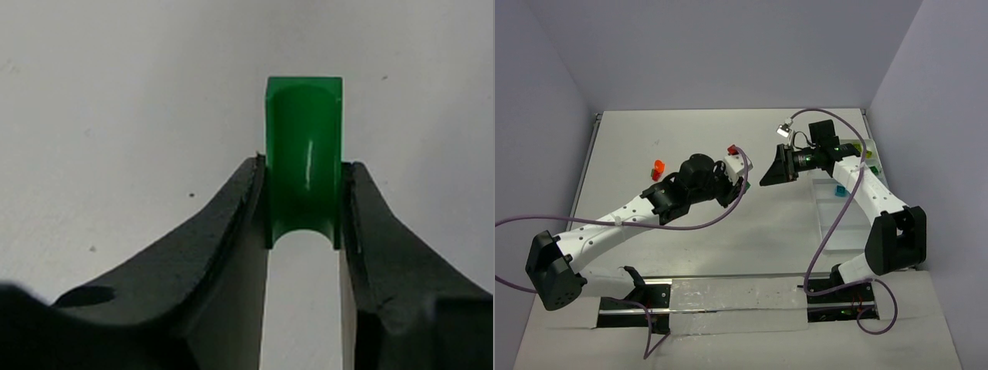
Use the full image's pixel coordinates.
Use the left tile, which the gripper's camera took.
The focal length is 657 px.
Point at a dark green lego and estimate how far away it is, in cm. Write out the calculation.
Location: (303, 146)
Edge pixels: (264, 163), (341, 163)
Size in pixels = 341 - 264 = 77 px
True size ≈ 1.6 cm
Depth = focal length · true size / size in pixels = 657 · 1.6 / 77 = 13.7 cm
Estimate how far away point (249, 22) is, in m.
0.38
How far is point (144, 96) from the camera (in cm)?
36.9
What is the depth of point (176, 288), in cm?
7.7
